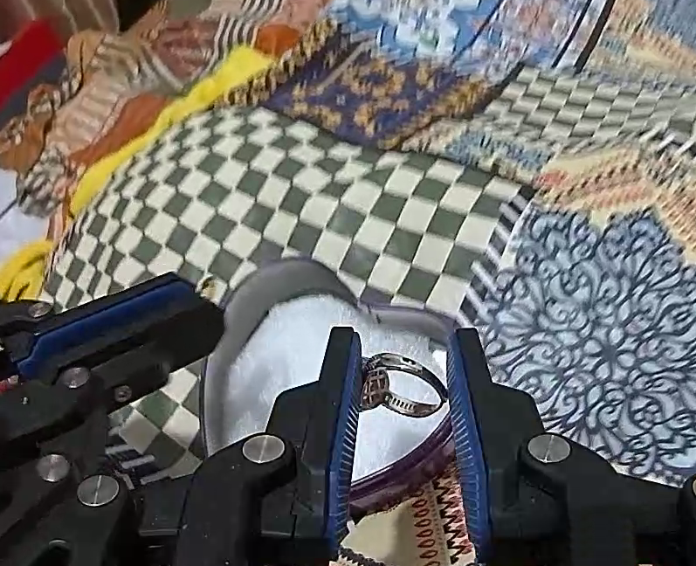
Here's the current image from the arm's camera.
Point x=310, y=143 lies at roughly 28.1 centimeters from the camera.
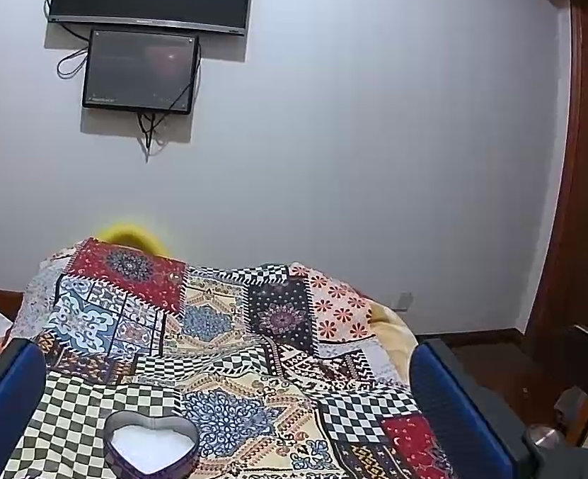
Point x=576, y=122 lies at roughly 187.0 centimeters from the camera.
